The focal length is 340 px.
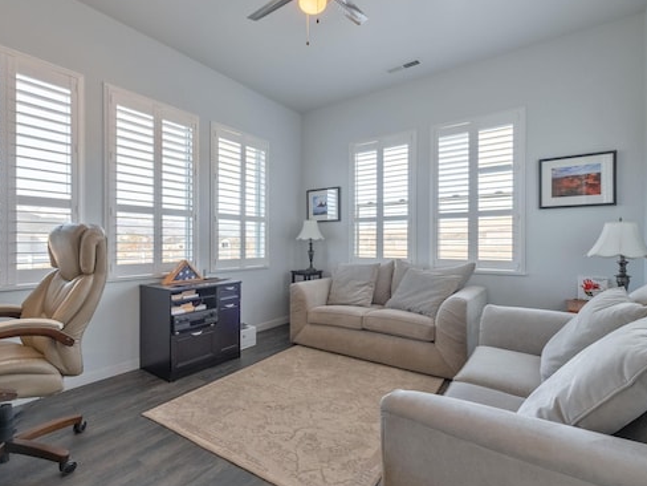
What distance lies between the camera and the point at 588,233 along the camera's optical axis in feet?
10.5

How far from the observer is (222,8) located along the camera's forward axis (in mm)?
2712

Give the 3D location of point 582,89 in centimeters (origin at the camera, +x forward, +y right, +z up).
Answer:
(321, 235, 140)

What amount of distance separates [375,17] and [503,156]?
1858 millimetres

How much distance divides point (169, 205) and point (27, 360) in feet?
6.29

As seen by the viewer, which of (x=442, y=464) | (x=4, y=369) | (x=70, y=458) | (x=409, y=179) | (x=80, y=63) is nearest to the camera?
(x=442, y=464)

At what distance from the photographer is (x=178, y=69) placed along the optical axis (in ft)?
10.9

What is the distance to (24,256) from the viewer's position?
7.56ft

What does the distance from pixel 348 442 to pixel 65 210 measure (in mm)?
2631

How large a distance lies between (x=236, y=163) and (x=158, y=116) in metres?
1.02

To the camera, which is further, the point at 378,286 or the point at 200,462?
the point at 378,286

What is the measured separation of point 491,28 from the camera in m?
3.10

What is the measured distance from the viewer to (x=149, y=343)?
289 centimetres

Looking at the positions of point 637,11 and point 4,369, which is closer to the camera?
point 4,369

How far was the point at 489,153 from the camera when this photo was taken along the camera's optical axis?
11.9 ft

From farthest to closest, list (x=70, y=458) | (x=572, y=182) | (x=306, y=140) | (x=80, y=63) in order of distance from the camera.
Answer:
(x=306, y=140)
(x=572, y=182)
(x=80, y=63)
(x=70, y=458)

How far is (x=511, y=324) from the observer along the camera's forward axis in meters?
2.22

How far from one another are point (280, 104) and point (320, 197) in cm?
139

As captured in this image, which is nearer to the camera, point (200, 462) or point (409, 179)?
point (200, 462)

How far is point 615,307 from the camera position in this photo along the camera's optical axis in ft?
5.15

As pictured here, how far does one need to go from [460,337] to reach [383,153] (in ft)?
7.97

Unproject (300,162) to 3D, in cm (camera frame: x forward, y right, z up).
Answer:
(498, -36, 119)

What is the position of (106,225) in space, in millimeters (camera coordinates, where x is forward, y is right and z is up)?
(2753, -1848, 151)
